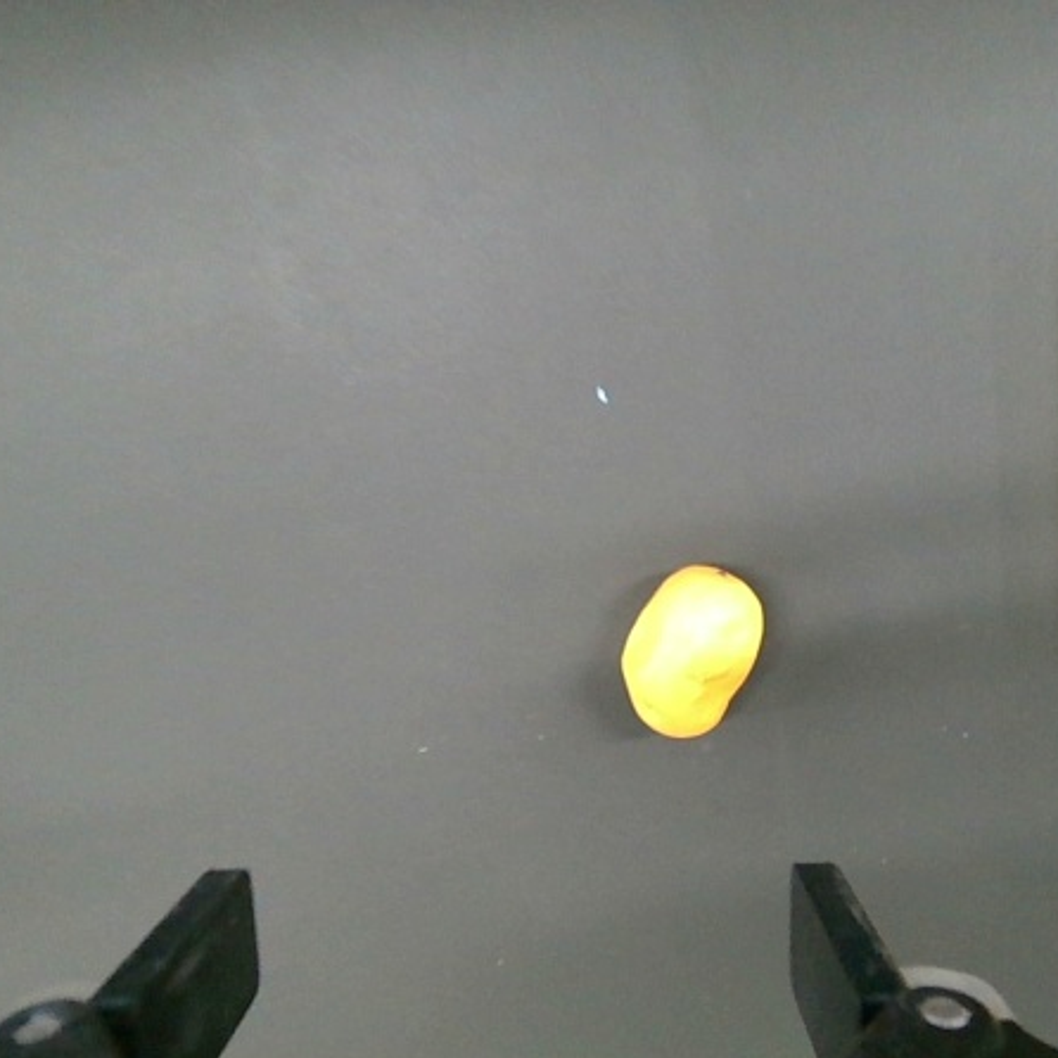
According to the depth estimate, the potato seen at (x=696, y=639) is 44.3 cm from the camera.
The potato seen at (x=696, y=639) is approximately 6.0 cm in width.
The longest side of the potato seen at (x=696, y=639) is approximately 8.8 cm.
